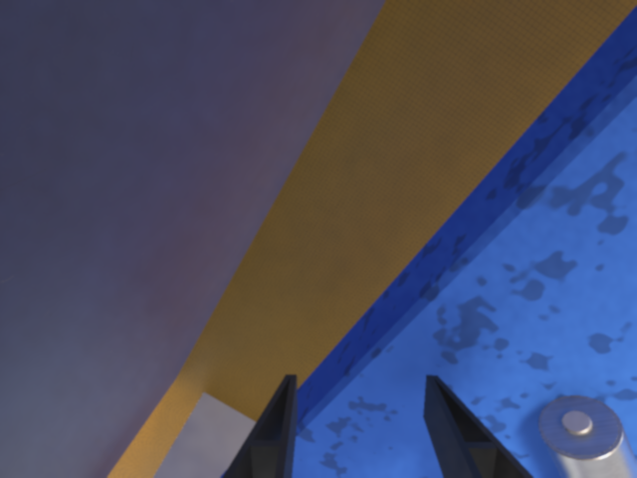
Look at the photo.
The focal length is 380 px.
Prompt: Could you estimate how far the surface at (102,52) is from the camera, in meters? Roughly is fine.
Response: 0.12 m

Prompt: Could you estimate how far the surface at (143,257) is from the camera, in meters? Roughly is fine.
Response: 0.26 m

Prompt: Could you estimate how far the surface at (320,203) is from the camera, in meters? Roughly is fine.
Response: 0.89 m

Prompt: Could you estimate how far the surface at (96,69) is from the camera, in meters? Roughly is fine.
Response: 0.12 m

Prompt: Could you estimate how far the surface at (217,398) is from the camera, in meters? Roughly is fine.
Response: 1.32 m

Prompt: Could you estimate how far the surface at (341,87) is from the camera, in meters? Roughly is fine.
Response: 0.76 m

